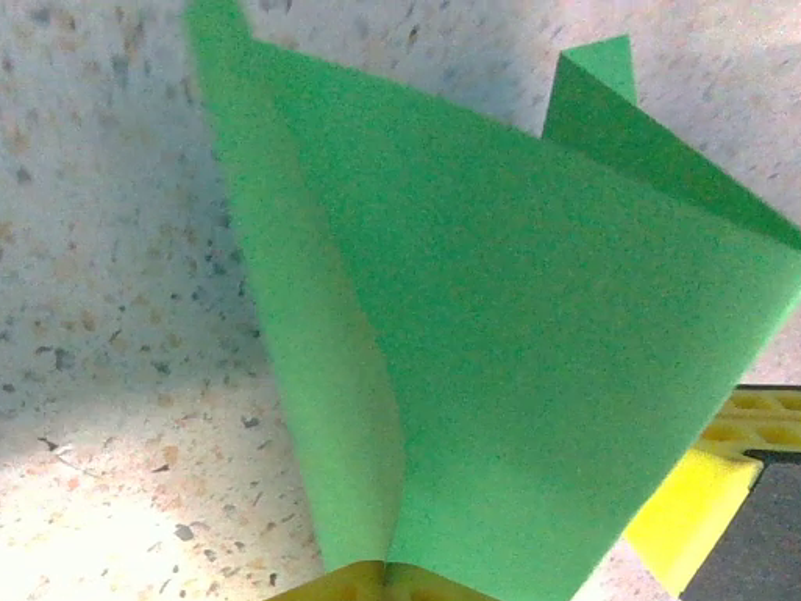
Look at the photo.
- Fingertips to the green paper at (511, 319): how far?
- Approx. 4.6 cm.
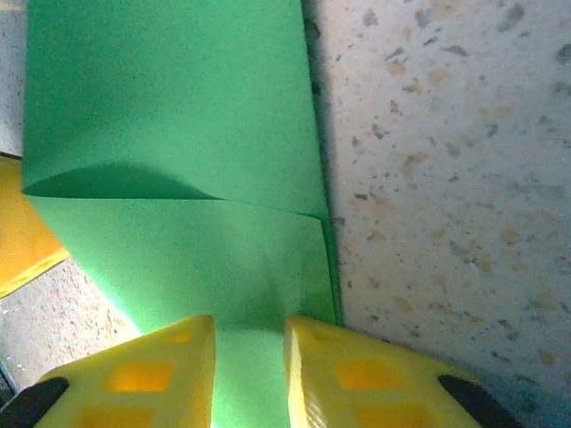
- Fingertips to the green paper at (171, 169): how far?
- Approx. 4.6 cm.
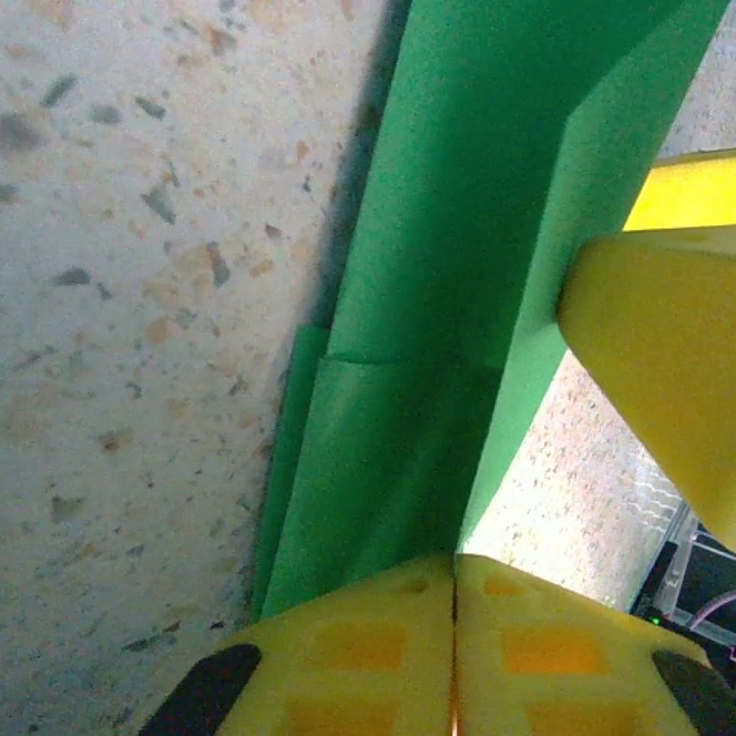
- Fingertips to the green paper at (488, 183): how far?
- Approx. 6.0 cm.
